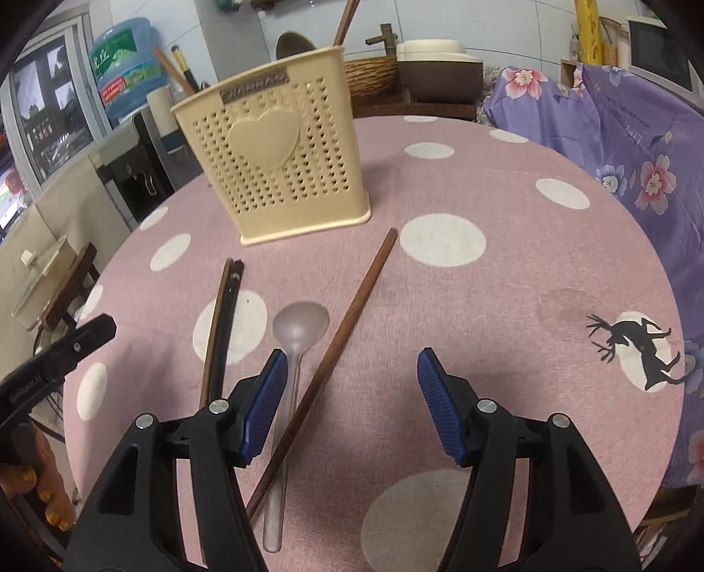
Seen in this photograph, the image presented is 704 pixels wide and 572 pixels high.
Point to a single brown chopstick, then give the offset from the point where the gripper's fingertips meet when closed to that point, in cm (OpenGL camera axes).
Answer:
[338, 347], offset (-0.9, -0.1, -2.7)

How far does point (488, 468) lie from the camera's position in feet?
0.161

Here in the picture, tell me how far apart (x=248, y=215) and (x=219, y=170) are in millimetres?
54

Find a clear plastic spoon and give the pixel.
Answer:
(295, 351)

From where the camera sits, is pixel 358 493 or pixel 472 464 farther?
pixel 358 493

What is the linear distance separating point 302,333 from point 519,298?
0.147 meters

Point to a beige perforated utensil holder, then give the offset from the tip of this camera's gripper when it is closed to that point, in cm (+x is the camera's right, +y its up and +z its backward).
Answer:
[282, 150], offset (-5.5, 13.9, -5.6)

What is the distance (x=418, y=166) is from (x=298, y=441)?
0.316m

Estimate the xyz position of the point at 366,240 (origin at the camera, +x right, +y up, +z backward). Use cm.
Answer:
(1.2, 3.7, -22.5)

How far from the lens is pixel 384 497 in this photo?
9.8 cm

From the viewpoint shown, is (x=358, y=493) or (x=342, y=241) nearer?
(x=358, y=493)

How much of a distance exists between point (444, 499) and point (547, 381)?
8.5 centimetres

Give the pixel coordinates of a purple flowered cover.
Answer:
(639, 144)

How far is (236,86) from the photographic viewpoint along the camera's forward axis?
14.1 cm

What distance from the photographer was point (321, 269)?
0.211 m

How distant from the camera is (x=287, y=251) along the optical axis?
235 millimetres

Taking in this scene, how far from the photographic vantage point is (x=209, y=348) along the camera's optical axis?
17.1cm

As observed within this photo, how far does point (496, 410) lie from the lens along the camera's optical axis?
0.070m

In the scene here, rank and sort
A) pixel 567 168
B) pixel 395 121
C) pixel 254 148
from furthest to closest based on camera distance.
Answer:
pixel 395 121
pixel 567 168
pixel 254 148

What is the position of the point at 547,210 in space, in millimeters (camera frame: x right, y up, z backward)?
(196, 73, -212)

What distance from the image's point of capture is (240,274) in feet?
0.738
